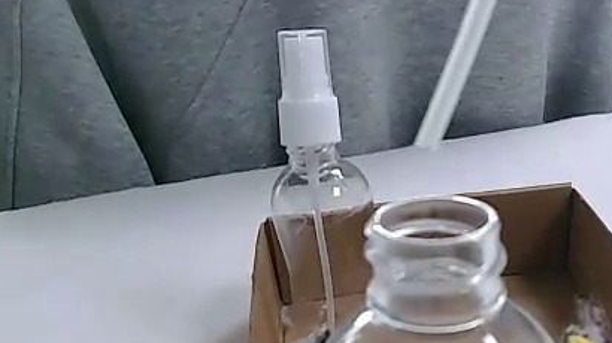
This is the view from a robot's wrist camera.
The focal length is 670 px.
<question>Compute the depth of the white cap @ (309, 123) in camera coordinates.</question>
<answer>Somewhere near 263 mm.</answer>
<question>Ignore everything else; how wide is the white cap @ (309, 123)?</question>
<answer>I'd put it at 18 mm.</answer>
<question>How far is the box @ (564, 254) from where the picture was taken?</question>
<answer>Approximately 386 mm.</answer>
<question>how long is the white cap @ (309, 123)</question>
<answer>43 mm.</answer>
